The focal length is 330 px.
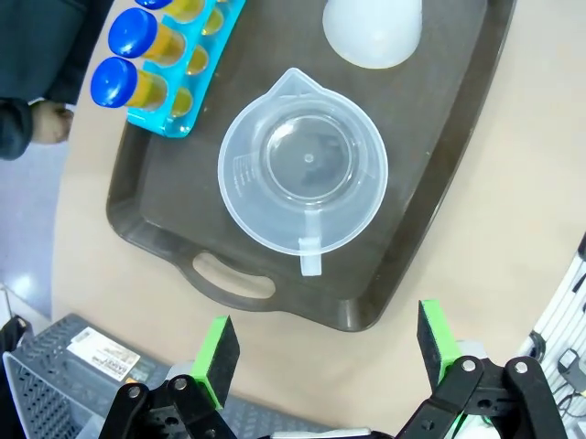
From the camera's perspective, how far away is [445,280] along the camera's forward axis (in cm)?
31.6

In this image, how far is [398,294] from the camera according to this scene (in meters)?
0.33

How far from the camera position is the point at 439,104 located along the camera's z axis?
0.27 m

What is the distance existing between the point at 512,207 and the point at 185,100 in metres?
0.32

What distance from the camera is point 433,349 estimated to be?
0.361 ft

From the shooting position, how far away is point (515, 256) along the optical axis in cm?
30.3

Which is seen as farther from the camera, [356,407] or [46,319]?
[46,319]

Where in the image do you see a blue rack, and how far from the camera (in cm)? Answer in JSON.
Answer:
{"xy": [188, 77], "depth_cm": 23.5}

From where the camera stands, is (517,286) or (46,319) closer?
(517,286)

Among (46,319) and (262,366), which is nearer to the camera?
(262,366)

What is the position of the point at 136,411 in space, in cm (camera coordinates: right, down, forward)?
(-4.7, 5.6, 8.0)

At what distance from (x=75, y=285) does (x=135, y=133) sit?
0.744 ft

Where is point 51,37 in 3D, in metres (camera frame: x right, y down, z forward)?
(-0.296, -0.228, 0.276)

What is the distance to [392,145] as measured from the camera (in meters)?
0.28

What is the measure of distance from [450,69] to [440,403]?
10.99 inches

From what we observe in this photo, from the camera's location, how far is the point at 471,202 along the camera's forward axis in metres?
0.29

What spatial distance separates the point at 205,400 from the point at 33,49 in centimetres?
42.5

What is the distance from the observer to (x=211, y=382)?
3.98 inches
